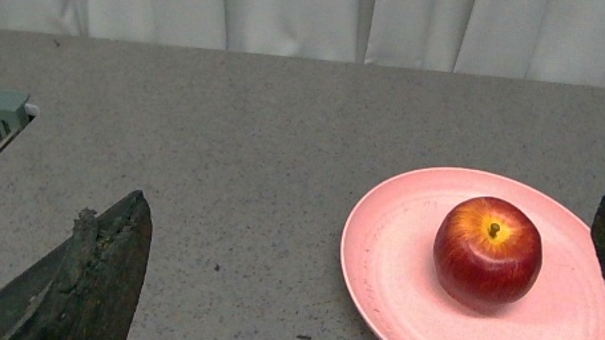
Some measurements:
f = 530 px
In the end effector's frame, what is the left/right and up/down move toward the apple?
About 4.4 inches right and 8.2 inches down.
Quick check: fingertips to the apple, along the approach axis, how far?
7.8 inches more.
